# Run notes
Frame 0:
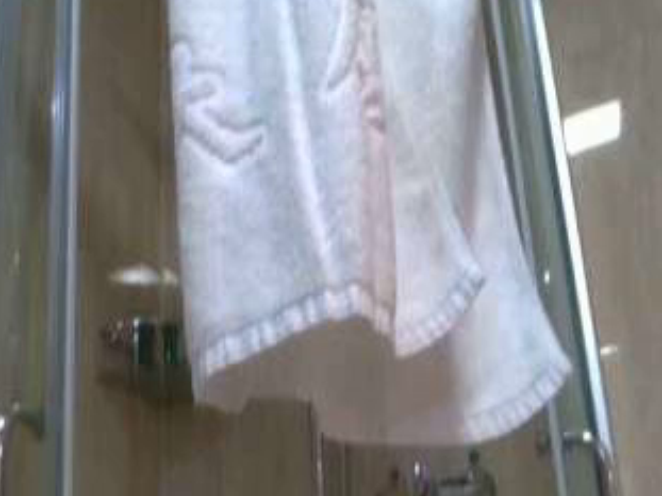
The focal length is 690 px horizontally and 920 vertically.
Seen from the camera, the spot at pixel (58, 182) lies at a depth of 618 mm.
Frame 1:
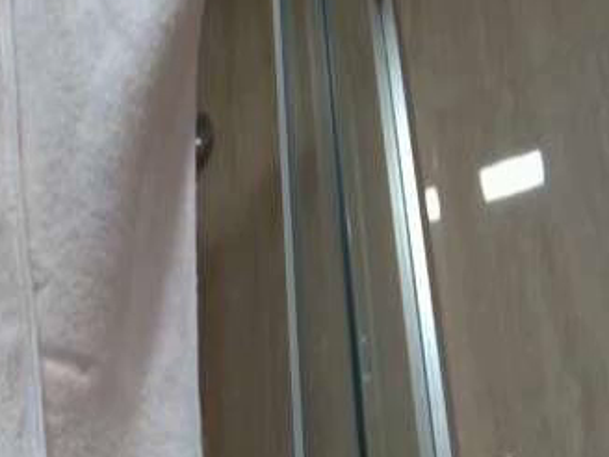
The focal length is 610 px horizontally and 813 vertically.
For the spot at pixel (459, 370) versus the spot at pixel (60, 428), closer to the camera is the spot at pixel (60, 428).
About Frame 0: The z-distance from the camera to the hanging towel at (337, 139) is 489 mm.
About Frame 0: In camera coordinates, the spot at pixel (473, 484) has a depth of 1194 mm.
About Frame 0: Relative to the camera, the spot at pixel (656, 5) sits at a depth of 1284 mm.
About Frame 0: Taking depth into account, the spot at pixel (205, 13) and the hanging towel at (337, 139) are 160 mm apart.
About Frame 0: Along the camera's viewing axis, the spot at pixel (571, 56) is 1326 mm out.
